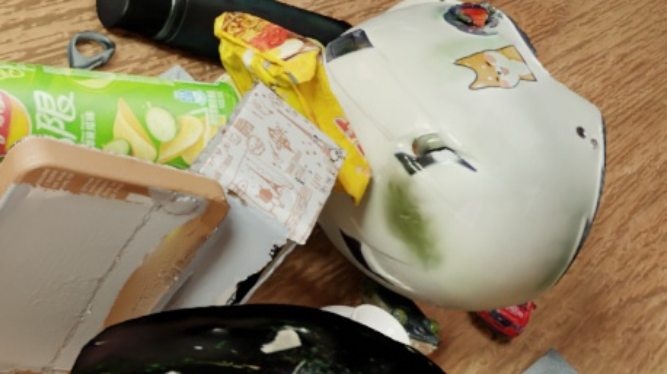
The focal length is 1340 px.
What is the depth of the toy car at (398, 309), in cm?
106.6
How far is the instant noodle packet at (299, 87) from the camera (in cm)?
92.6
